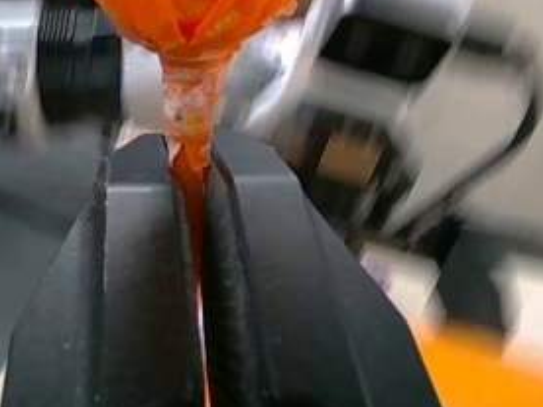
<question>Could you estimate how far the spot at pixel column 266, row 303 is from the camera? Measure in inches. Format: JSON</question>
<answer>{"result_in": 2.7}</answer>
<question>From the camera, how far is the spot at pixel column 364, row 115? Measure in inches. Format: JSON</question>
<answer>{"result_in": 10.8}</answer>
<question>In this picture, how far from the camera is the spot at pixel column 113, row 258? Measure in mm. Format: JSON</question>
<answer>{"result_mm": 70}</answer>
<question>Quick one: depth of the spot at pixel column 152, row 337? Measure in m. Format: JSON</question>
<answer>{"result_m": 0.063}</answer>
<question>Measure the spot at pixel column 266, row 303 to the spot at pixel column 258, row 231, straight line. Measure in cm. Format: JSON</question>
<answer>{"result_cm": 1.0}</answer>
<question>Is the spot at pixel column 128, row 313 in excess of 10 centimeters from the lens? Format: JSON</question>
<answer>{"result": false}</answer>
